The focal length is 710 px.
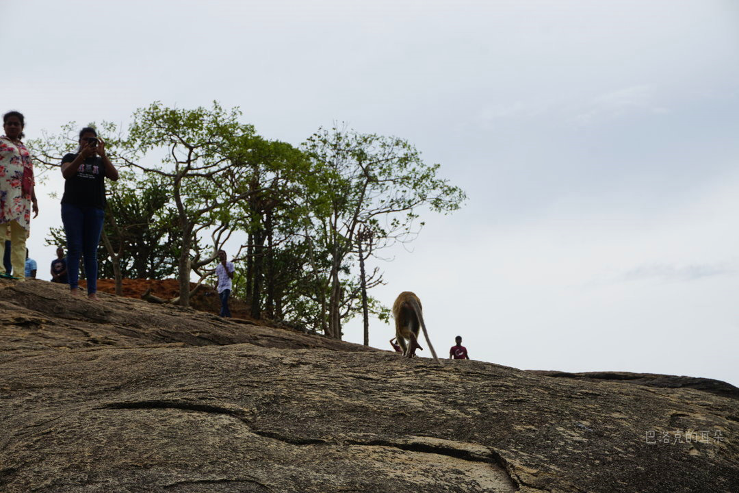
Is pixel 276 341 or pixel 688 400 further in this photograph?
pixel 276 341

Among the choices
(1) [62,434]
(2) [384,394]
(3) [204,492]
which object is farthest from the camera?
(2) [384,394]

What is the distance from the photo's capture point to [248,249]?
25.6 metres

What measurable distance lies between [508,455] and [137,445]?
2164mm

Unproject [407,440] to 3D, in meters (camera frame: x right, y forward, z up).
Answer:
(0.23, 4.35, -1.20)

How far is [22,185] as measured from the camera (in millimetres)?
9266

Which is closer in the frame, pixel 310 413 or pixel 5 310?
pixel 310 413

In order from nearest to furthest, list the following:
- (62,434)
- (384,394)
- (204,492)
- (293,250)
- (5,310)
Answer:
(204,492) → (62,434) → (384,394) → (5,310) → (293,250)

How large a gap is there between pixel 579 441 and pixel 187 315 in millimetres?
7420

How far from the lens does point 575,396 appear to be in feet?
18.4

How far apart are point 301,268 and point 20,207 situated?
18824mm

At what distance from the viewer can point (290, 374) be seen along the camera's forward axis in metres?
5.56

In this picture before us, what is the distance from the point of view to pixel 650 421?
17.0 ft

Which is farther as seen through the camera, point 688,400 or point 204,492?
point 688,400

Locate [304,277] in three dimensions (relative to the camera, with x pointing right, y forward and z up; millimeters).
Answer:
(-2591, 27969, -1235)

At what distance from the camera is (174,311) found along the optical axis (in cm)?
1097

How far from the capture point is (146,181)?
79.7ft

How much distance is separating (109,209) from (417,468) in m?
21.0

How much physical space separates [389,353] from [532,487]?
14.3 ft

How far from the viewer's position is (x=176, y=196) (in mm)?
21547

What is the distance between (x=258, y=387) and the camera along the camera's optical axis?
511 centimetres

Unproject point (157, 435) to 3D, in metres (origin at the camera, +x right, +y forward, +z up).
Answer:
(-1.24, 4.13, -1.10)

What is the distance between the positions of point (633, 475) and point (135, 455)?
2.89 meters
